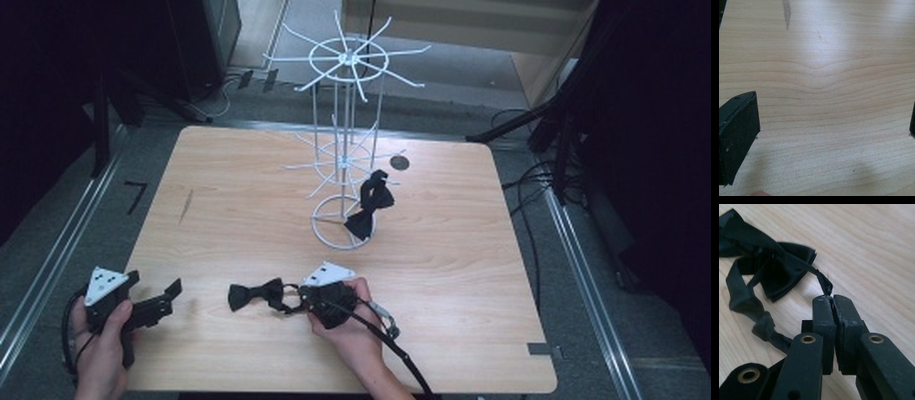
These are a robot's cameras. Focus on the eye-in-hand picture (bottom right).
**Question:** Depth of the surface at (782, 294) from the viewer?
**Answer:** 13.0cm

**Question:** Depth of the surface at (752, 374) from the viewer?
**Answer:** 5.8cm

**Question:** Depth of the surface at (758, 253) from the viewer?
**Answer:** 12.7cm

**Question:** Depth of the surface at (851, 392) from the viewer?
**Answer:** 9.8cm

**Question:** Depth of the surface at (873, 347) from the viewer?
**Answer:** 6.7cm

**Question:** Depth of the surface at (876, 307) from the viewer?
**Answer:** 12.1cm

